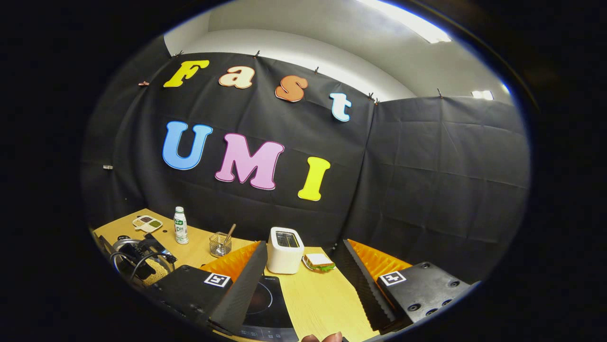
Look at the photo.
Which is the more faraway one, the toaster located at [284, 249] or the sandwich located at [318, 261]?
sandwich
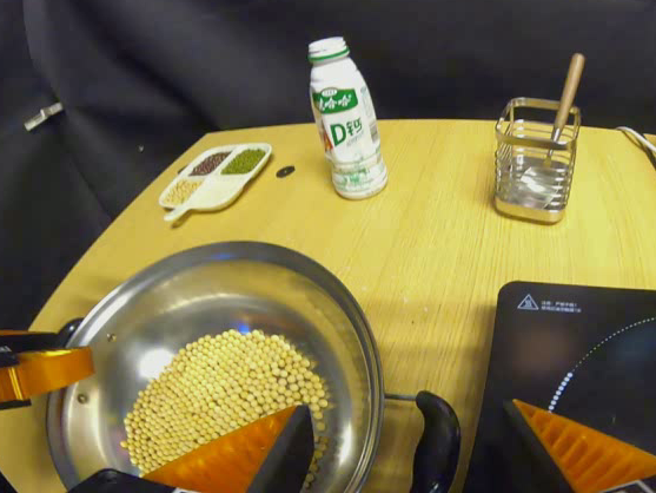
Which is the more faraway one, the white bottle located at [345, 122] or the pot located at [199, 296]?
white bottle
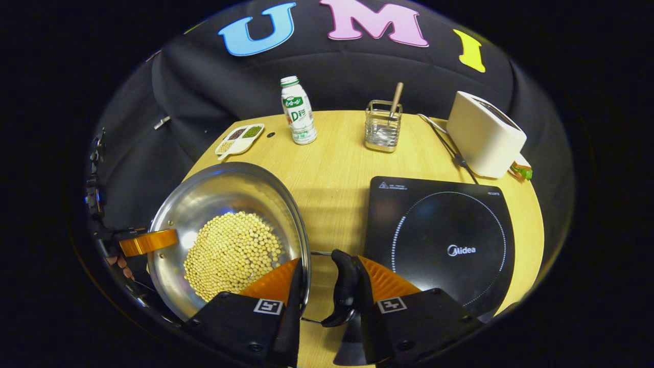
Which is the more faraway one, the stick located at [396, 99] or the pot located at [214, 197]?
stick
